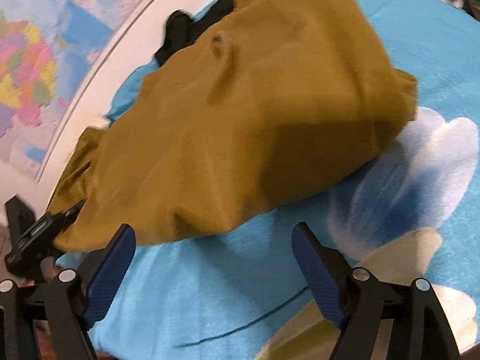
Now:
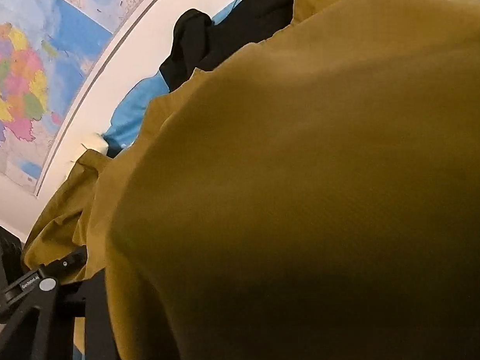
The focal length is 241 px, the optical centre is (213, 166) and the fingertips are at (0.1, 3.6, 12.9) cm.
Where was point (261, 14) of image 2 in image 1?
[224, 10]
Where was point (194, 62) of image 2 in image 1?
[177, 49]
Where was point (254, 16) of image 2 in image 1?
[219, 12]
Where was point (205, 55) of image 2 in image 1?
[185, 44]
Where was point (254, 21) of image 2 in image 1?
[218, 15]
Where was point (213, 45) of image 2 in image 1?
[192, 36]
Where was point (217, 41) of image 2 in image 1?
[194, 33]
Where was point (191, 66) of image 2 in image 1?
[175, 51]
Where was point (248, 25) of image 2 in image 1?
[214, 19]
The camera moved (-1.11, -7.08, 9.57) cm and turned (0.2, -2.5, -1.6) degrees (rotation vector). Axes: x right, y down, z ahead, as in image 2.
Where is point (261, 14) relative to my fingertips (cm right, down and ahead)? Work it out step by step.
Same point in image 1: (224, 10)
Lens distortion: too large to triangulate
Estimated depth ≈ 24.4 cm
Right of the camera ≈ 5.8 cm
Down from the camera ≈ -18.3 cm
Offset = (right, down, depth) - fingertips = (5.8, -18.3, 24.4) - (0.1, 3.6, 12.9) = (5.7, -21.9, 11.5) cm
Would closing now pinch that exact spot? no
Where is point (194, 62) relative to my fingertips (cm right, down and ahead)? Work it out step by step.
Same point in image 1: (177, 49)
Lens distortion: too large to triangulate
Estimated depth ≈ 31.4 cm
Right of the camera ≈ -2.6 cm
Down from the camera ≈ -14.5 cm
Offset = (right, down, depth) - fingertips = (-2.6, -14.5, 31.4) - (0.1, 3.6, 12.9) = (-2.7, -18.1, 18.5) cm
Would closing now pinch that exact spot? no
